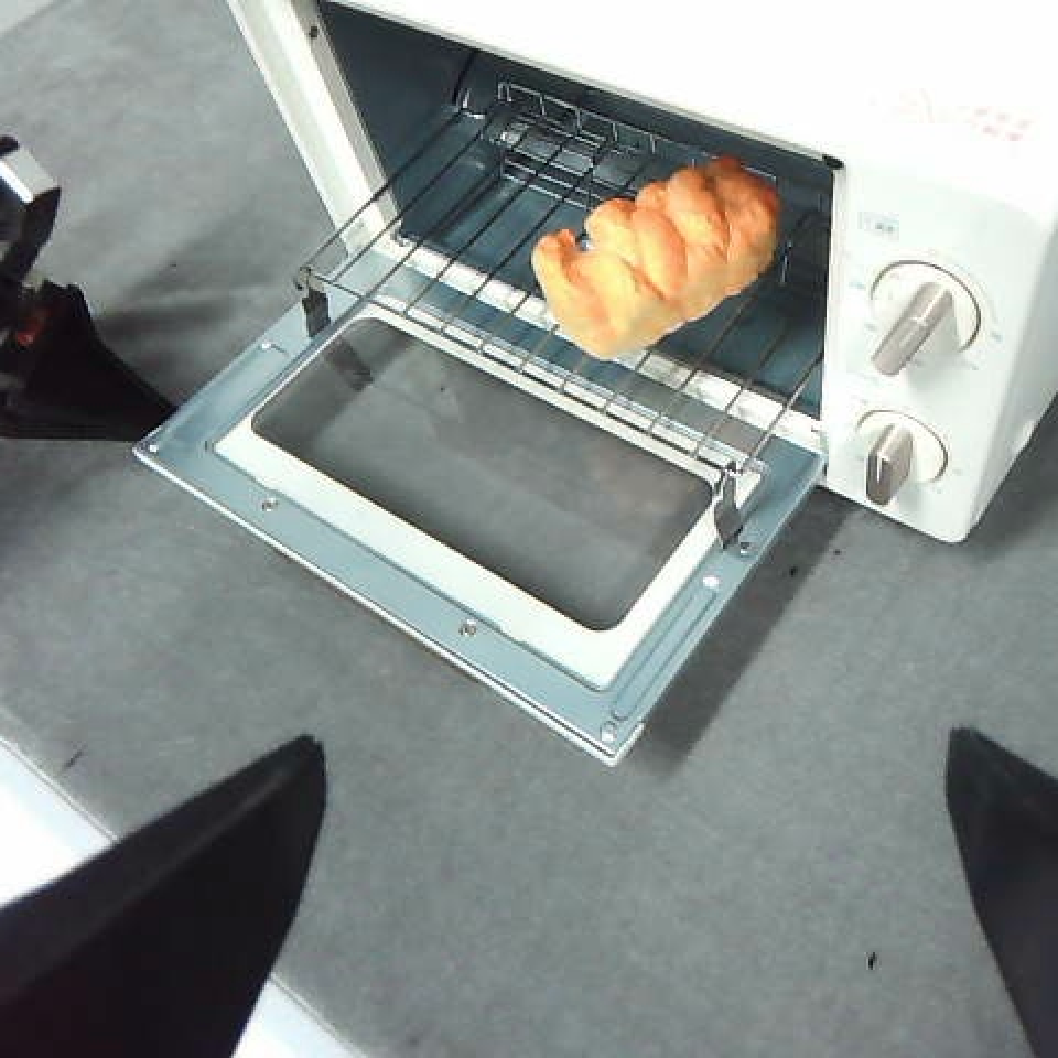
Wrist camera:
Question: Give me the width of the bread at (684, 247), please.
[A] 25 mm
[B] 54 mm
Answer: [B] 54 mm

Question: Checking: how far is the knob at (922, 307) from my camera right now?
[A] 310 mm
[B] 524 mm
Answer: [A] 310 mm

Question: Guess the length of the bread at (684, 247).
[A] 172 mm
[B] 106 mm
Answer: [B] 106 mm

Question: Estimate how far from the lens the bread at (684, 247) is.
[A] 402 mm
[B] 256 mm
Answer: [A] 402 mm

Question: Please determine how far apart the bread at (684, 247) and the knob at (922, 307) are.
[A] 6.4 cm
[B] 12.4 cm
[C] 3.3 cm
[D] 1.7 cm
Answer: [B] 12.4 cm

